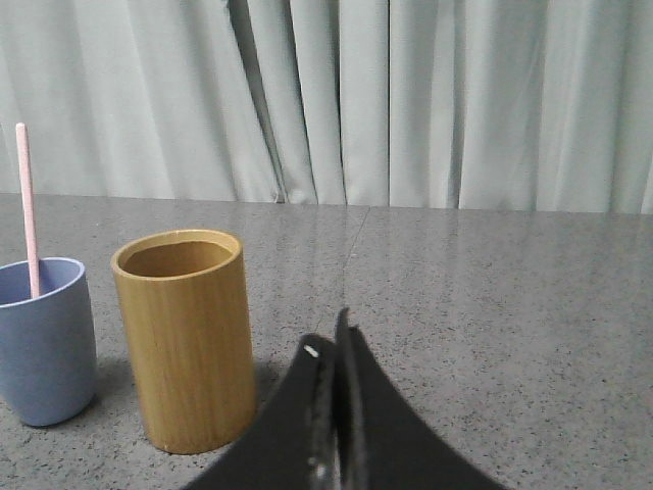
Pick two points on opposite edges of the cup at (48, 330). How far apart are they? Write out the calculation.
Actual size ≈ 12.2 cm
Endpoints: (48, 257), (48, 425)
Apparent size = 425 − 257 = 168 px
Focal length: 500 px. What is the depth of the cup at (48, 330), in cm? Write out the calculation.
Distance from the camera = focal length × actual size ÷ apparent size = 500 × 12.2 ÷ 168 = 36.3 cm
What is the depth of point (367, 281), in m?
0.565
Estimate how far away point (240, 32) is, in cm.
76.6
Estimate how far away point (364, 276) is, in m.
0.580
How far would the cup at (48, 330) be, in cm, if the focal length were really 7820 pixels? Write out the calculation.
Distance from the camera = focal length × actual size ÷ apparent size = 7820 × 12.2 ÷ 168 = 567.9 cm
